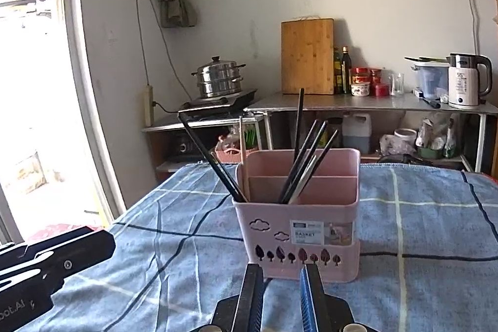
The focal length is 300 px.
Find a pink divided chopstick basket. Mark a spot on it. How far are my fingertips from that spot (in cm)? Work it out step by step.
Where the fingertips would meet: at (281, 281), depth ~ 12.9 cm
Pink divided chopstick basket: at (312, 230), depth ~ 34.3 cm
Forward = object depth - fingertip depth = 34.3 - 12.9 = 21.4 cm
Right of the fingertips ~ 3.7 cm
Down from the fingertips ~ 0.1 cm
Straight-line distance = sqrt(forward**2 + right**2 + down**2) = sqrt(21.4**2 + 3.7**2 + 0.1**2) = 21.7 cm
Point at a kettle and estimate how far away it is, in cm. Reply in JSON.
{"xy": [465, 92], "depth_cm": 103.8}
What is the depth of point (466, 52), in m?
1.293
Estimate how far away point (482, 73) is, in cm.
99.7
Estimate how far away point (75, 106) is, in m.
1.249
